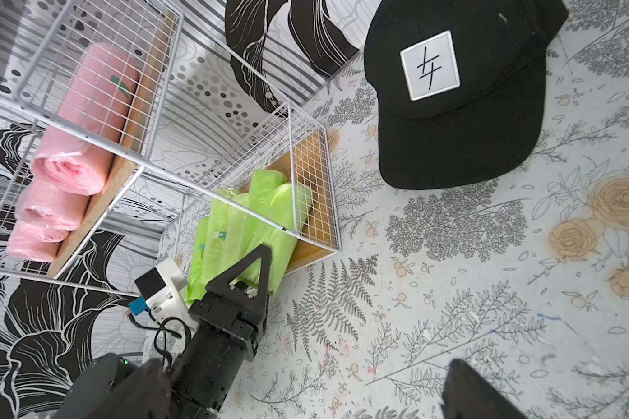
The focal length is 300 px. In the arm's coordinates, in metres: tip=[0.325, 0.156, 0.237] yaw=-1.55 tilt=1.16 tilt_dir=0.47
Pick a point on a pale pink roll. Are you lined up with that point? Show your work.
Pale pink roll: at (52, 209)
Going straight down, the gripper lands at: (510, 383)
Error right in the image ≈ -0.256 m
Error up in the image ≈ 0.123 m
Image right, in the arm's axes = (cos(yaw), sin(yaw)) = (cos(-1.55), sin(-1.55)) = (0.021, -1.000)
Image up, in the arm's axes = (-sin(yaw), cos(yaw)) = (1.000, 0.021)
Move = error right × image right + error up × image up = -0.256 × (0.021, -1.000) + 0.123 × (1.000, 0.021) = (0.118, 0.259) m
Target = tip + move = (0.325, 0.156) + (0.118, 0.259) = (0.443, 0.415) m
Distance to move = √(0.118² + 0.259²) = 0.285 m
Lined up (within 0.02 m)? 0.285 ≥ 0.02, so no
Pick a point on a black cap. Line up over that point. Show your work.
Black cap: at (467, 23)
Going straight down, the gripper lands at: (510, 383)
Error right in the image ≈ 0.062 m, after correcting for the viewing angle (in raw pixels, the point is left of the landing spot)
Error up in the image ≈ 0.265 m
Image right, in the arm's axes = (cos(yaw), sin(yaw)) = (cos(-1.55), sin(-1.55)) = (0.021, -1.000)
Image up, in the arm's axes = (-sin(yaw), cos(yaw)) = (1.000, 0.021)
Move = error right × image right + error up × image up = 0.062 × (0.021, -1.000) + 0.265 × (1.000, 0.021) = (0.266, -0.056) m
Target = tip + move = (0.325, 0.156) + (0.266, -0.056) = (0.591, 0.100) m
Distance to move = √(0.266² + (-0.056)²) = 0.272 m
Lined up already (within 0.02 m)? 0.272 ≥ 0.02, so no
